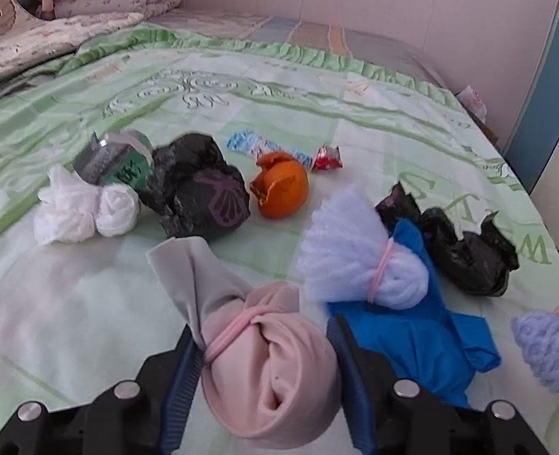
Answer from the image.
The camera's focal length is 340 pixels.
[INFO] deeper object, the point at (242, 216) vs the point at (298, 111): The point at (298, 111).
[INFO] measured distance the point at (100, 278) to the point at (298, 111): 34.3 cm.
[INFO] the point at (100, 278) camera distance: 19.2 cm.
[INFO] Distance (the point at (80, 131), the point at (520, 146)): 179.1 cm.
[INFO] nearer to lens (the point at (141, 334) / the point at (292, 304)): The point at (292, 304).
[INFO] nearer the camera, the point at (520, 146) or the point at (80, 131): The point at (80, 131).
